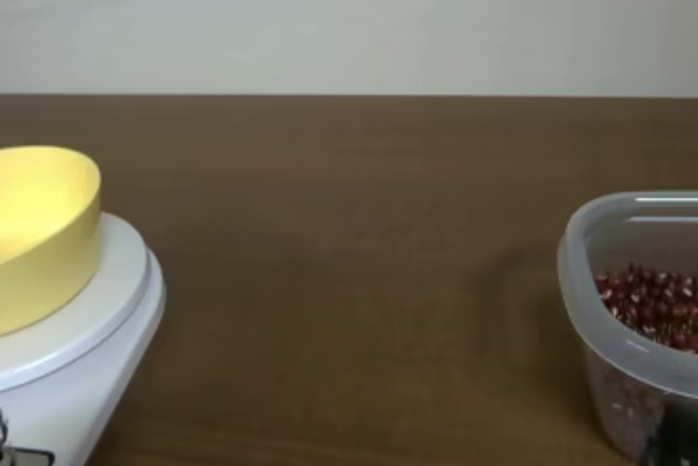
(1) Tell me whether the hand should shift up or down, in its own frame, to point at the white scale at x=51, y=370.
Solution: down
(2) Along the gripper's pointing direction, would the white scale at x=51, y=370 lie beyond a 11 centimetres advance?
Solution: yes
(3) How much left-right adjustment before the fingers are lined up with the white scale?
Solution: left by 12.5 centimetres
